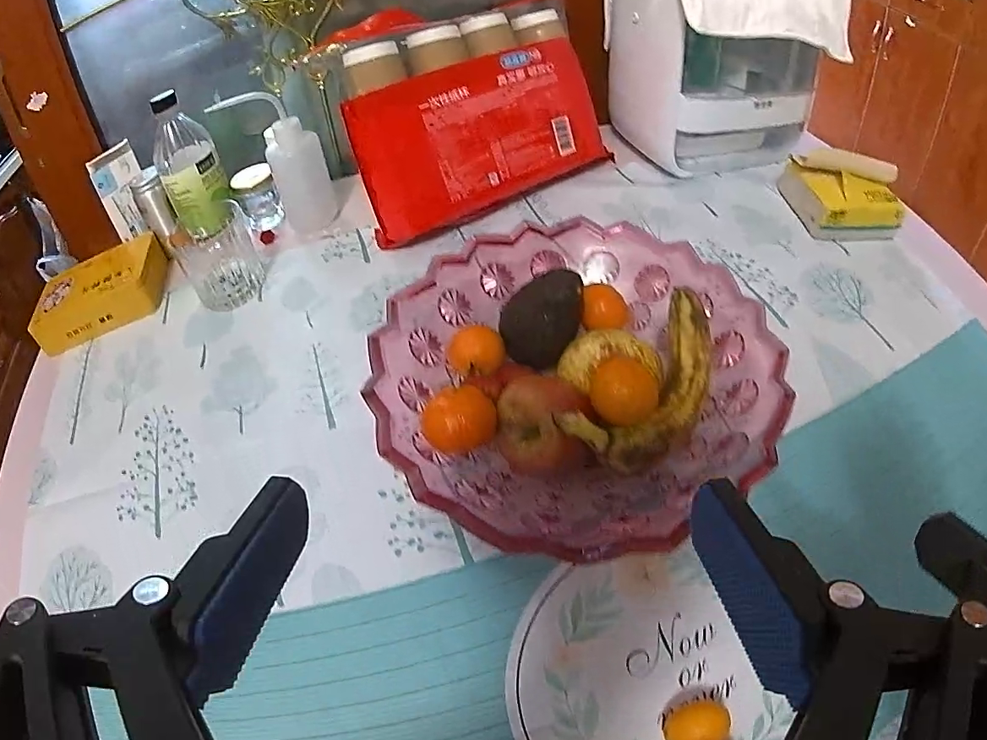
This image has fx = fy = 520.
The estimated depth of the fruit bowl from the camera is 11.0 inches.
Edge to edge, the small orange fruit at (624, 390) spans 1.7 inches.
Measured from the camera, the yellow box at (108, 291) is 17.7 inches away.
